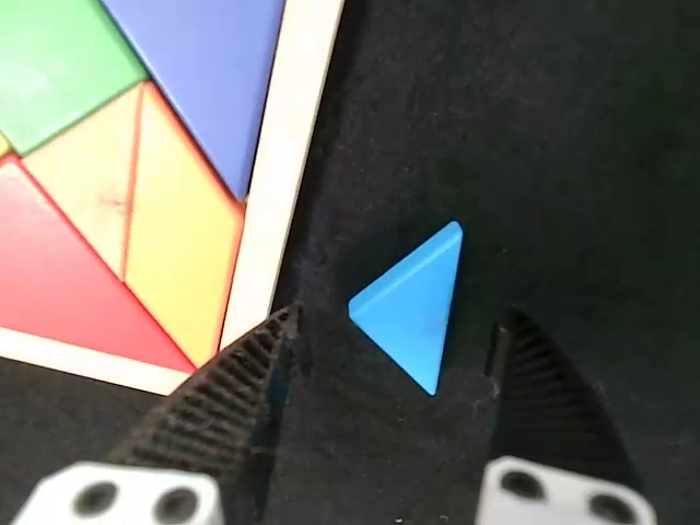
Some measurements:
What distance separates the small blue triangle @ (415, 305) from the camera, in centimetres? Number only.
12.5
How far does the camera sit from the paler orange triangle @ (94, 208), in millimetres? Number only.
118
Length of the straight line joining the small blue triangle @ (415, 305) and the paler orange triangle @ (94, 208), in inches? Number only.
3.2
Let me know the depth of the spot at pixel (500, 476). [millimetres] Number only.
77
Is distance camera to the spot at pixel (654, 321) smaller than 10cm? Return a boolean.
False
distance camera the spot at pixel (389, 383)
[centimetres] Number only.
14.4
